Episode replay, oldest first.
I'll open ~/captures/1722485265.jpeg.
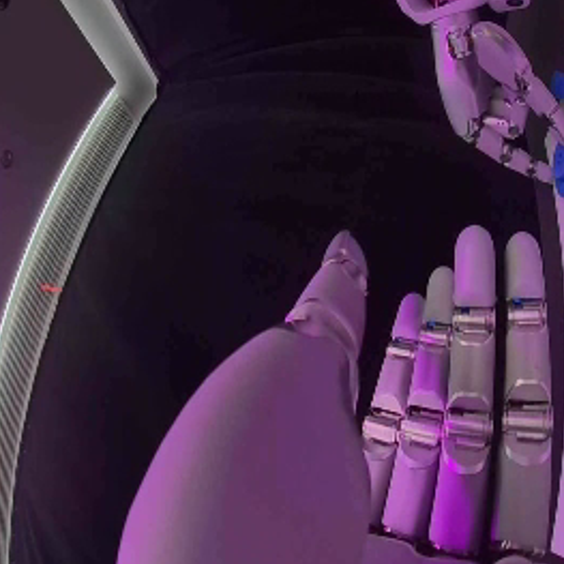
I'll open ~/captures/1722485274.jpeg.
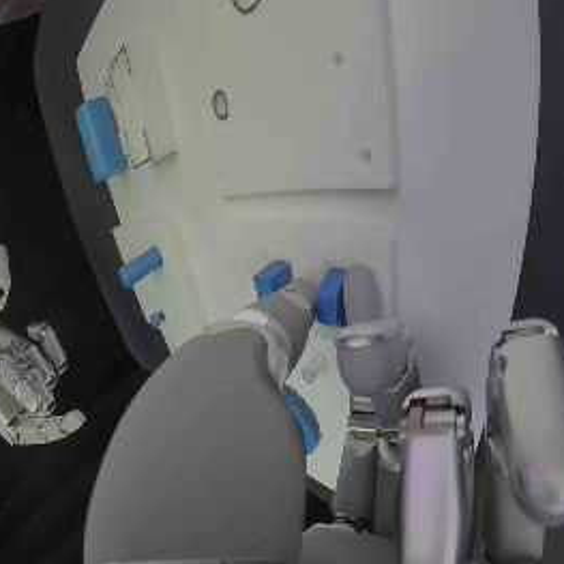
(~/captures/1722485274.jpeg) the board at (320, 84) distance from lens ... 115mm.
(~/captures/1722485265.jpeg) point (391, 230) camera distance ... 670mm.
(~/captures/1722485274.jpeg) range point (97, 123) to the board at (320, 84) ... 199mm.
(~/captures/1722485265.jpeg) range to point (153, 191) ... 1104mm.
